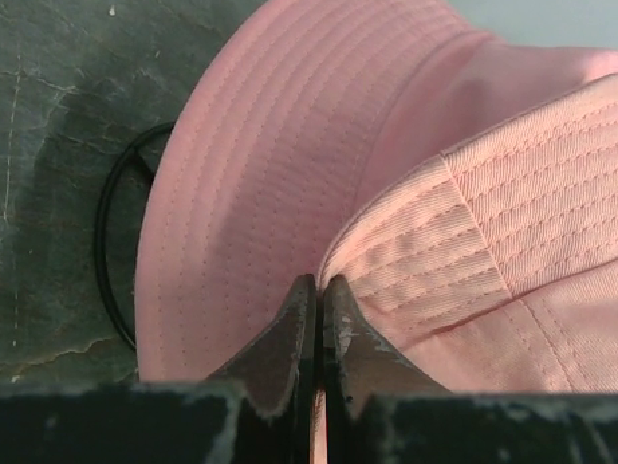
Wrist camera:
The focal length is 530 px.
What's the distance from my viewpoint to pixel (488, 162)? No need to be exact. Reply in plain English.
Maybe 0.13 m.

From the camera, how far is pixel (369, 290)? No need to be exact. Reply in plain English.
That's 0.14 m.

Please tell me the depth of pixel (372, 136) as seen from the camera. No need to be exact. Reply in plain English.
About 0.17 m.

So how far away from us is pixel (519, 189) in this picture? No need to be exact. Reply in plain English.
Depth: 0.14 m.

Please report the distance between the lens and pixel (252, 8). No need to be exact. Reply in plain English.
Maybe 0.37 m.

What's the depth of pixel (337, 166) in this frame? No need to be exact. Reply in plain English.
About 0.17 m from the camera.

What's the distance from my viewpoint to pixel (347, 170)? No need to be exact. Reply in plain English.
0.17 m from the camera.

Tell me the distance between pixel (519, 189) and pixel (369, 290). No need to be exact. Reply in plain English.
Just about 0.05 m.

